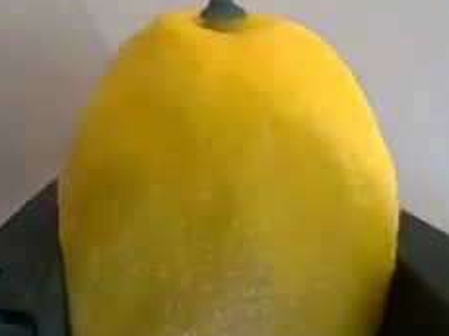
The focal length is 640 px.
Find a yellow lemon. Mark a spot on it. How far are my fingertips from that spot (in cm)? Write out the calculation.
Where the fingertips would meet: at (209, 220), depth ≈ 10.9 cm
Yellow lemon: at (230, 208), depth ≈ 7.4 cm
Forward = object depth − fingertip depth = 7.4 − 10.9 = -3.5 cm
Right of the fingertips ≈ -0.1 cm
Down from the fingertips ≈ -0.7 cm
Distance = √(forward² + right² + down²) = √((-3.5)² + (-0.1)² + (-0.7)²) = 3.6 cm
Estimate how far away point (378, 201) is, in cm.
7.8
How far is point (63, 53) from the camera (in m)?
0.134
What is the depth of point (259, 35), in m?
0.082
